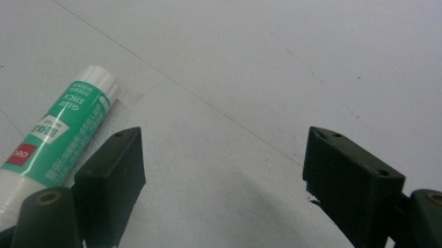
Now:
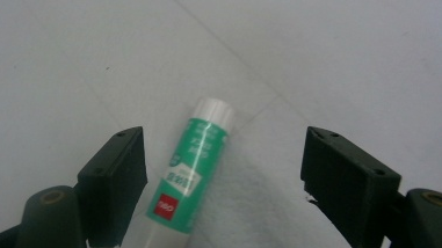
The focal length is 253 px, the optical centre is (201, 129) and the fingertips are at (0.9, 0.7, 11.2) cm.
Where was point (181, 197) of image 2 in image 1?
[40, 143]
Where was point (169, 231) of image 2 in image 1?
[19, 177]
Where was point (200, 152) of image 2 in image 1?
[69, 104]
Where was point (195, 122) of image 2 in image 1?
[71, 84]
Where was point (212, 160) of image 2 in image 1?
[85, 115]
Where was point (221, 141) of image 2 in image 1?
[96, 100]
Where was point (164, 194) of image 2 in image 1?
[22, 143]
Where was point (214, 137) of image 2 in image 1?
[87, 94]
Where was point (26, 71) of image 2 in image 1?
out of view
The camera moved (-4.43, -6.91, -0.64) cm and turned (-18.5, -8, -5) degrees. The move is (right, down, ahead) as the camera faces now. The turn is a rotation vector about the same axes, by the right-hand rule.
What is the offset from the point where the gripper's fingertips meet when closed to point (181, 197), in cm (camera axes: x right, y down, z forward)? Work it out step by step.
Same point in image 1: (40, 143)
Lens distortion: small
With the camera's turn undone = (40, 143) rotated by (18.5, 8, 5) degrees = (83, 49)
Parallax in y = 49 - 197 = -148 px
Pixels from centre = 49 - 129 = -80 px
Depth = (focal length × move down - pixels from centre × move ahead) / parallax = (253 × (-6.91) - (-80) × (-0.64)) / (-148) = (-1748.23 - 51.2) / (-148) = -1799.43 / (-148) = 12.2 cm
Right of the camera = (x - centre x) × depth / focal length = (181 - 201) × 12.2 / 253 = -1.0 cm
Down from the camera = (y - centre y) × depth / focal length = (197 - 129) × 12.2 / 253 = 3.3 cm
From the fingertips = (right, down, depth) - fingertips = (-1.0, 3.3, 12.2) - (0.9, 0.7, 11.2) = (-1.9, 2.6, 1.0) cm
Between the fingers? no
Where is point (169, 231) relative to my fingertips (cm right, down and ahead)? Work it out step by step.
Same point in image 1: (19, 177)
Lens distortion: small
With the camera's turn undone = (19, 177) rotated by (18.5, 8, 5) degrees = (68, 81)
Parallax in y = 81 - 231 = -150 px
Pixels from centre = 81 - 129 = -48 px
Depth = (focal length × move down - pixels from centre × move ahead) / parallax = (253 × (-6.91) - (-48) × (-0.64)) / (-150) = (-1748.23 - 30.72) / (-150) = -1778.95 / (-150) = 11.9 cm
Right of the camera = (x - centre x) × depth / focal length = (169 - 201) × 11.9 / 253 = -1.5 cm
Down from the camera = (y - centre y) × depth / focal length = (231 - 129) × 11.9 / 253 = 4.8 cm
From the fingertips = (right, down, depth) - fingertips = (-1.5, 4.8, 11.9) - (0.9, 0.7, 11.2) = (-2.4, 4.1, 0.7) cm
Between the fingers? no
